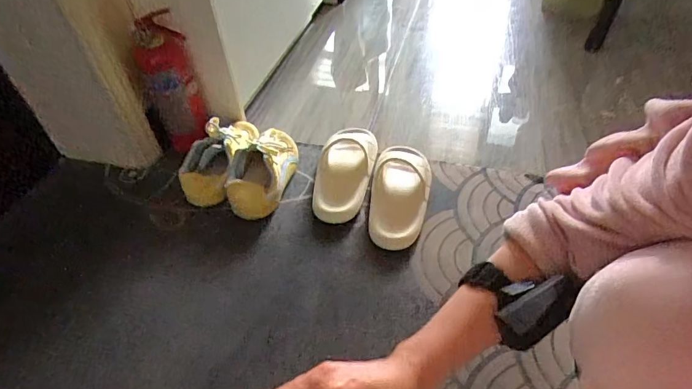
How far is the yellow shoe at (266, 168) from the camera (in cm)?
84.6
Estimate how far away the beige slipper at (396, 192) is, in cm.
82.3
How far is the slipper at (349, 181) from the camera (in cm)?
86.0
